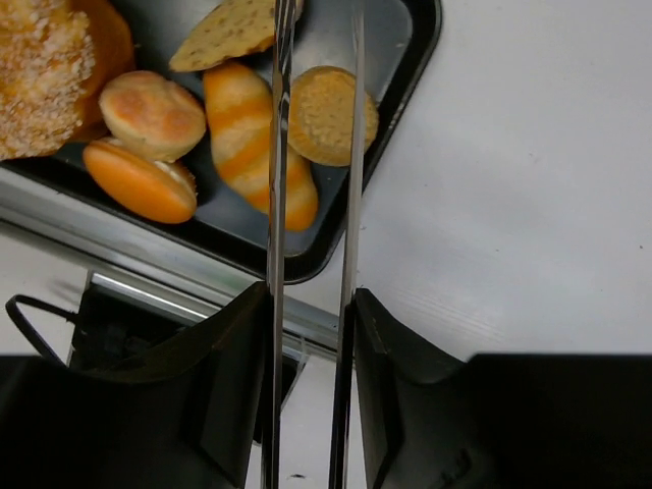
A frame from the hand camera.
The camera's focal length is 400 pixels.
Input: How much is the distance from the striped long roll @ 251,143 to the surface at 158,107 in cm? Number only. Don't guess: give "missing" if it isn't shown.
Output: 6.2
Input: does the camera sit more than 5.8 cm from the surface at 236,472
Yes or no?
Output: yes
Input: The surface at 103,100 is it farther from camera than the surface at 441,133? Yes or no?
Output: no
